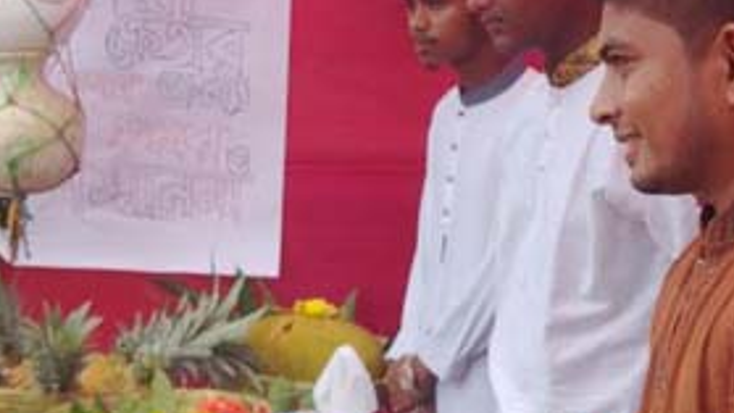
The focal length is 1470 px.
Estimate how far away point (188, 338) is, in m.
3.38
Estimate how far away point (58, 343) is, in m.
3.12
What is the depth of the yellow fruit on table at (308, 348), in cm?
366.0
